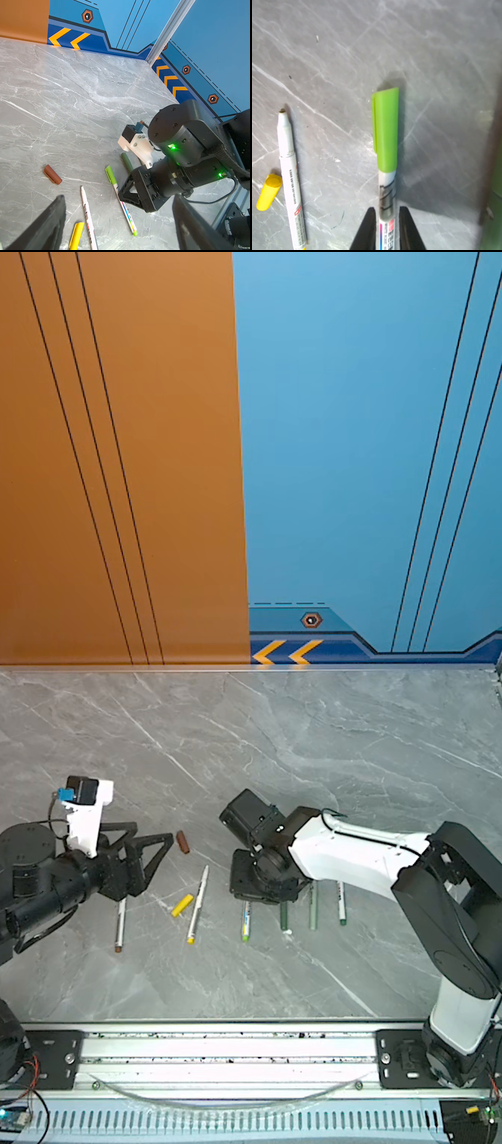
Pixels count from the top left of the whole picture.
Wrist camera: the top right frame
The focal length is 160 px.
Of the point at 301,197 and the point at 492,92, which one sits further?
the point at 301,197

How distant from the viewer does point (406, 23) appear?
7.0cm

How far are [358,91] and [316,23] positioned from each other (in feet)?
0.125

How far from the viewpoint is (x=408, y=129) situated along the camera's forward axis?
0.085 meters

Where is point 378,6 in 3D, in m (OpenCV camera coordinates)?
(0.001, -0.049, 0.071)

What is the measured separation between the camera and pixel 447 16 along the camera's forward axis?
6.3 centimetres

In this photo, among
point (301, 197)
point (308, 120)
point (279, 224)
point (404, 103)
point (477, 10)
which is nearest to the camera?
point (477, 10)

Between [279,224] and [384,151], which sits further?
[279,224]

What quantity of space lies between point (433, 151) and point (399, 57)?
48 mm

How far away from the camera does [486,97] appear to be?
2.65 inches

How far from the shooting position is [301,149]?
0.394 feet

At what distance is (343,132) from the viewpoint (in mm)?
101

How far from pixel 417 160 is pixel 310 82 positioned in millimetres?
75

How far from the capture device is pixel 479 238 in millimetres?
92

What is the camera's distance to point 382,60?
7.9cm

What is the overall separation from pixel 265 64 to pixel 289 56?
0.067ft

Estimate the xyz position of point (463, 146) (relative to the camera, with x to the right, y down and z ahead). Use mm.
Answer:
(43, 10, 78)
